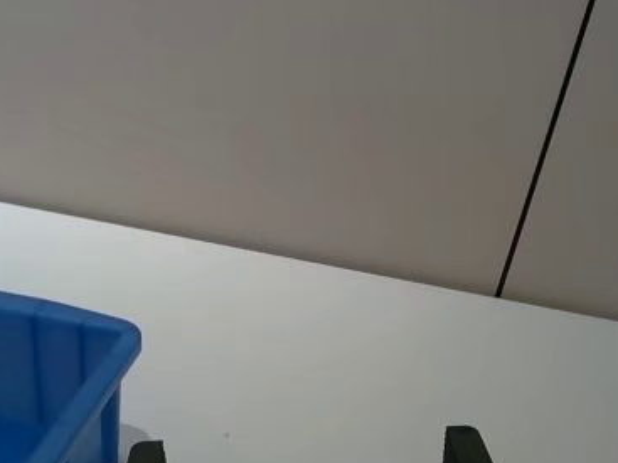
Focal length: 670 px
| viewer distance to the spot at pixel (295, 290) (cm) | 49.5 |
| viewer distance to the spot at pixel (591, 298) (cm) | 53.1 |
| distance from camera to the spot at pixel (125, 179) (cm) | 54.2 |
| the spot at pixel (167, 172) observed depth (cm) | 53.5 |
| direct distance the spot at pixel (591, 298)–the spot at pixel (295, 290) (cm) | 23.8 |
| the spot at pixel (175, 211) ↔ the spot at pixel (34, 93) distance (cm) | 14.3 |
